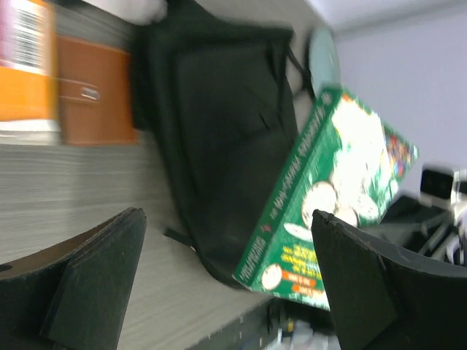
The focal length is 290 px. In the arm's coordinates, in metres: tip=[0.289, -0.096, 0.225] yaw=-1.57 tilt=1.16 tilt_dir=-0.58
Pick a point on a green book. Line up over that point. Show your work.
Green book: pixel (347, 164)
Spot straight below the gripper: (60, 195)
Error right in the picture ≈ 0.164 m
Error up in the picture ≈ 0.030 m
Picture right, in the arm's axes = (cos(yaw), sin(yaw)) = (cos(-1.57), sin(-1.57)) = (0.001, -1.000)
Picture up, in the arm's axes = (-sin(yaw), cos(yaw)) = (1.000, 0.001)
Move = error right * picture right + error up * picture up = 0.164 * (0.001, -1.000) + 0.030 * (1.000, 0.001) = (0.030, -0.164) m
Target = tip + move = (0.289, -0.096) + (0.030, -0.164) = (0.319, -0.260) m
Distance to move = sqrt(0.030^2 + (-0.164)^2) = 0.167 m
Lined up before the move (within 0.02 m)? 0.167 >= 0.02, so no
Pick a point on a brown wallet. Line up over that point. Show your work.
Brown wallet: pixel (93, 69)
Spot straight below the gripper: (60, 195)
Error right in the picture ≈ 0.022 m
Error up in the picture ≈ 0.125 m
Picture right, in the arm's axes = (cos(yaw), sin(yaw)) = (cos(-1.57), sin(-1.57)) = (0.001, -1.000)
Picture up, in the arm's axes = (-sin(yaw), cos(yaw)) = (1.000, 0.001)
Move = error right * picture right + error up * picture up = 0.022 * (0.001, -1.000) + 0.125 * (1.000, 0.001) = (0.125, -0.022) m
Target = tip + move = (0.289, -0.096) + (0.125, -0.022) = (0.414, -0.118) m
Distance to move = sqrt(0.125^2 + (-0.022)^2) = 0.127 m
Lined up before the move (within 0.02 m)? 0.127 >= 0.02, so no
